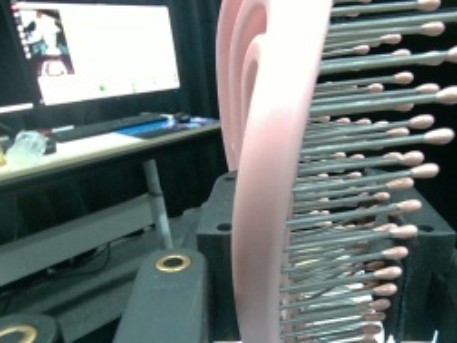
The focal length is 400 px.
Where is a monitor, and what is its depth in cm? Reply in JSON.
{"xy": [97, 46], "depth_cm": 151.6}
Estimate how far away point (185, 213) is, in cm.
251.3
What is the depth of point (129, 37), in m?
1.603
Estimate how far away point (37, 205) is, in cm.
174.1
